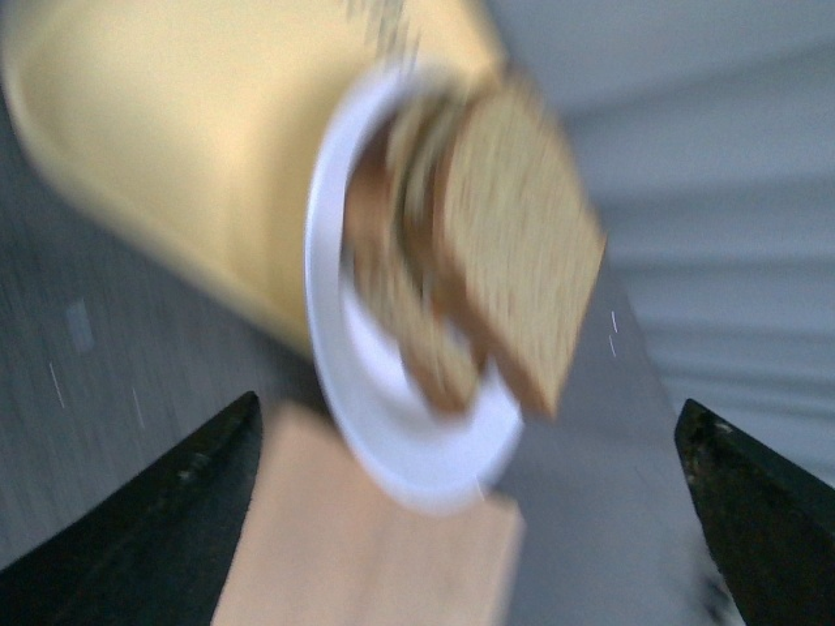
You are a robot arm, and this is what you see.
Only counting the approach direction, the plate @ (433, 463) is forward of the fingertip plane by 10 centimetres.
The in-plane displacement between the gripper axis and the plate amounts to 0 centimetres to the left and 12 centimetres down.
